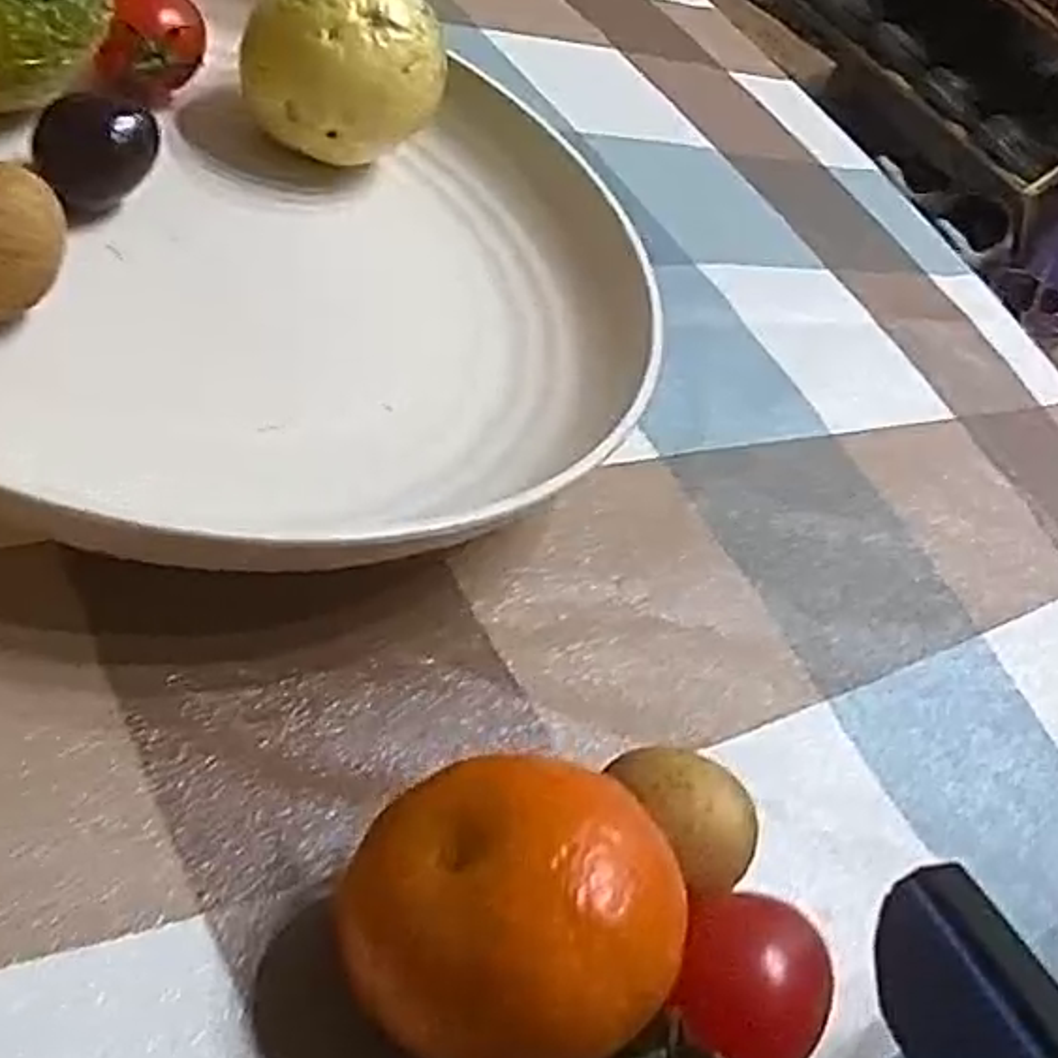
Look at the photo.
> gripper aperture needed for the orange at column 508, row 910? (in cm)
4.0 cm
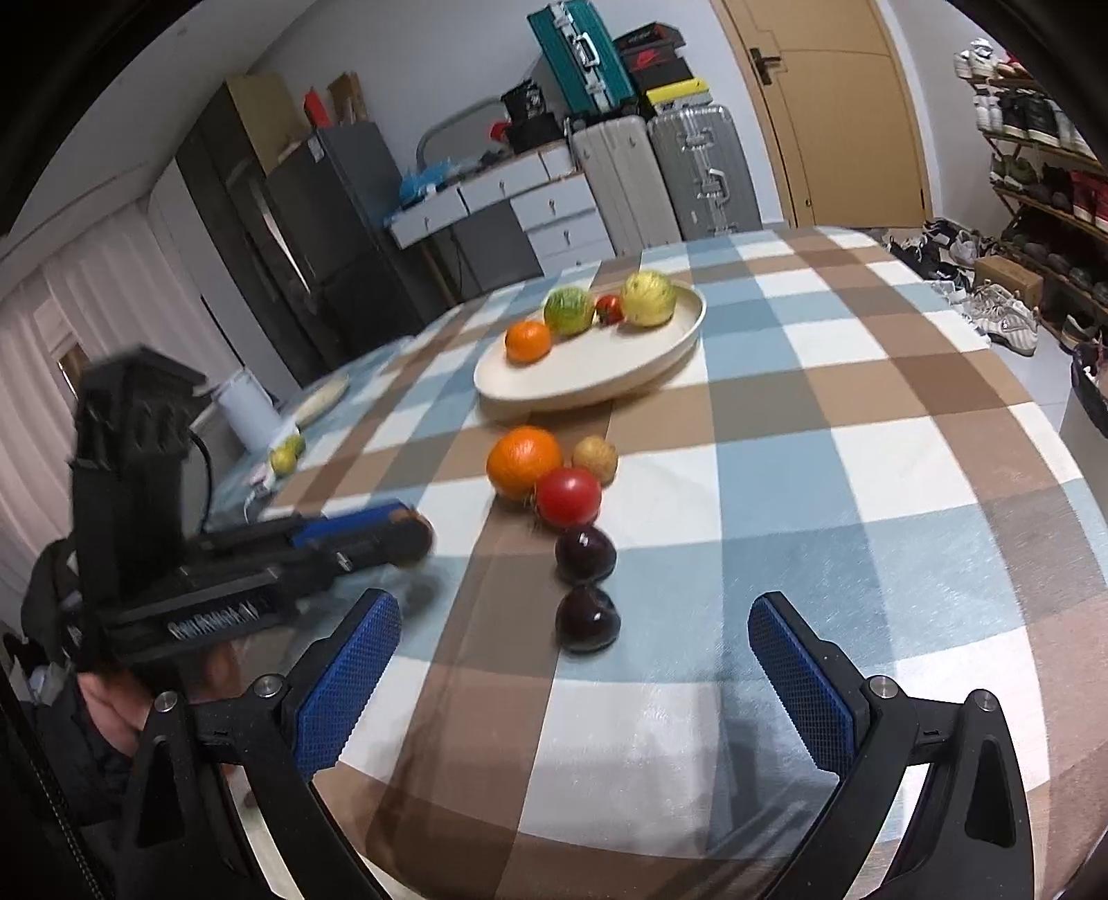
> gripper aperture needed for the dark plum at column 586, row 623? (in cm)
2.5 cm
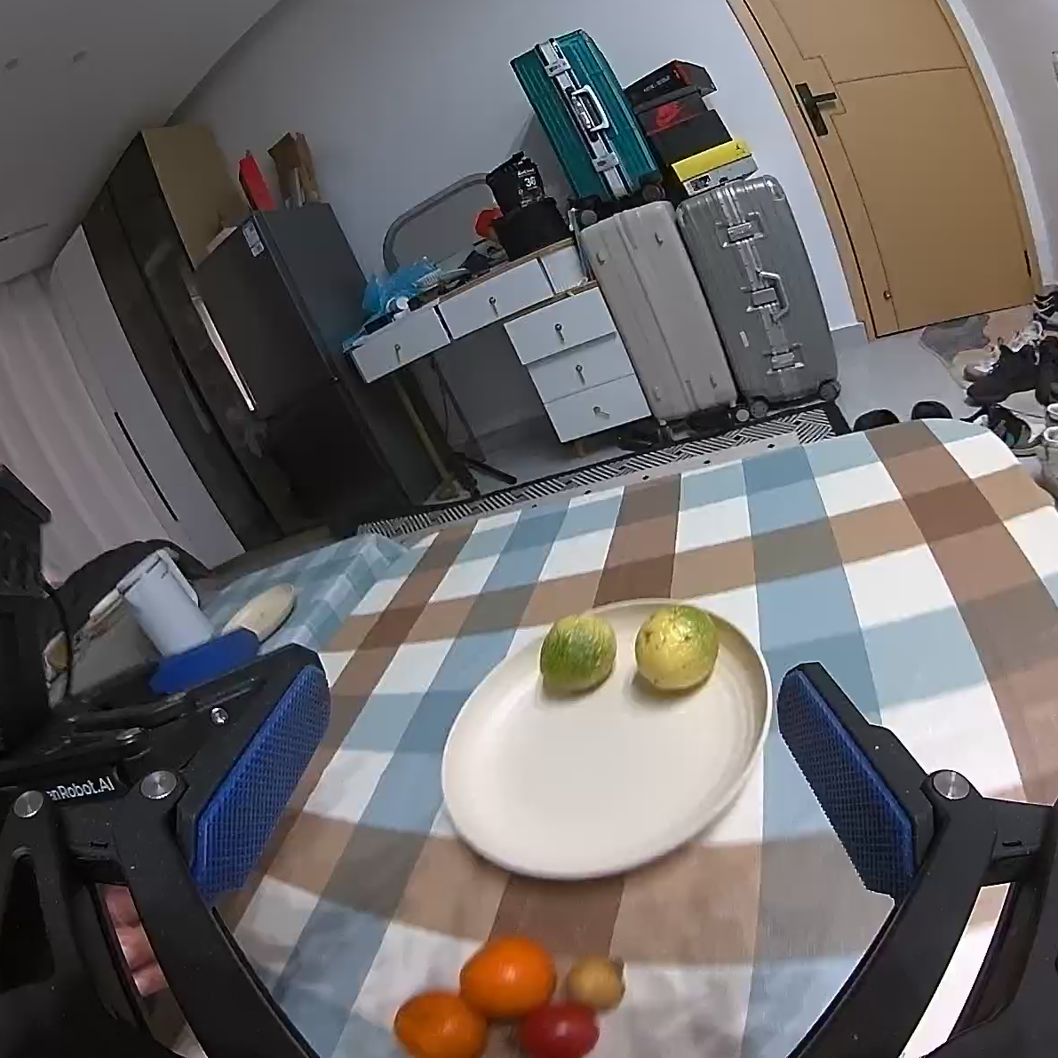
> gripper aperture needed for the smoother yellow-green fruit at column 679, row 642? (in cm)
4.8 cm
